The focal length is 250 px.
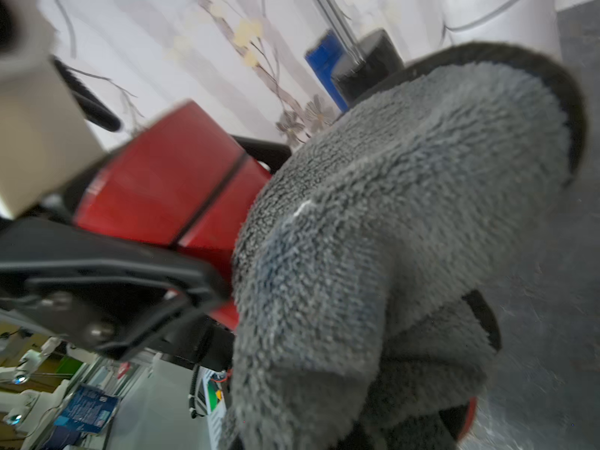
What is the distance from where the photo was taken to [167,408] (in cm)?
53.4

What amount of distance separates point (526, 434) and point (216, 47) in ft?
2.60

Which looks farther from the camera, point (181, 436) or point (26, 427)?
point (26, 427)

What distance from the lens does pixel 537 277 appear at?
0.791 feet

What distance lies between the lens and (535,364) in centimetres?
21.3

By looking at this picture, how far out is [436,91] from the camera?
0.06 meters

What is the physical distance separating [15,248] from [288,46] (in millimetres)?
771

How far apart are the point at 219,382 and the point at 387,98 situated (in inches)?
19.89

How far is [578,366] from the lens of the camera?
7.74 inches

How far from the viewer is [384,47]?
0.728 feet

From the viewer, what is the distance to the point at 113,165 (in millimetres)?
65

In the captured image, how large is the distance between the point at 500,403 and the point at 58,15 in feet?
2.87

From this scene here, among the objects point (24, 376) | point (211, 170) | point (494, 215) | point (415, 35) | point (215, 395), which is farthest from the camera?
point (24, 376)

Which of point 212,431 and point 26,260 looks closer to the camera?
point 26,260

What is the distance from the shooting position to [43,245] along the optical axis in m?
0.07

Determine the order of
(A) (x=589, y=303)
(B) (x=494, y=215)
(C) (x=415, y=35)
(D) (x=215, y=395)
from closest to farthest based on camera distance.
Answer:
(B) (x=494, y=215)
(A) (x=589, y=303)
(D) (x=215, y=395)
(C) (x=415, y=35)

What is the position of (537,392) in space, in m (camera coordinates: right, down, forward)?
(0.187, 0.124, 0.204)

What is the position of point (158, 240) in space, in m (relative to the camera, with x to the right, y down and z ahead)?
(-0.038, 0.004, 0.069)

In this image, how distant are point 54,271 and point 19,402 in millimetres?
1389

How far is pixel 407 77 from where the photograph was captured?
0.07m

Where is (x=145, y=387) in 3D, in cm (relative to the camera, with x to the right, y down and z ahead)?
(-39.1, 38.1, 64.6)

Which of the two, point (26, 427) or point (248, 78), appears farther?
point (26, 427)

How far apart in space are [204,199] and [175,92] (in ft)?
2.18
